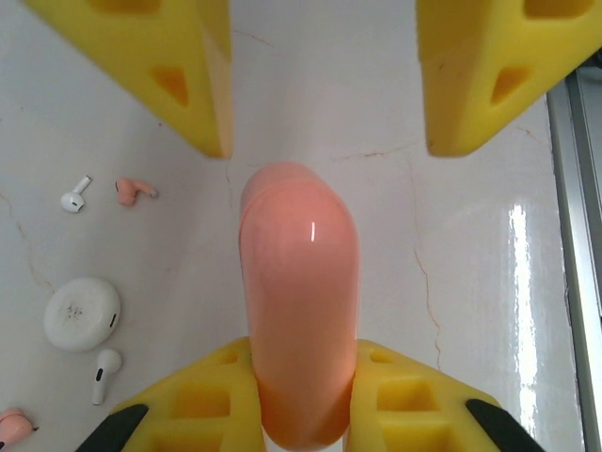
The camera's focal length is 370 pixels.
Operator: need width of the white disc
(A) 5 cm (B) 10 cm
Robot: (A)
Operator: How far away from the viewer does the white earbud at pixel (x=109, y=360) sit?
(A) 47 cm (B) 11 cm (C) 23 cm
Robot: (C)
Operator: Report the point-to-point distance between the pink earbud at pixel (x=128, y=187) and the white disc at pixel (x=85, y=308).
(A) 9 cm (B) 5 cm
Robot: (A)
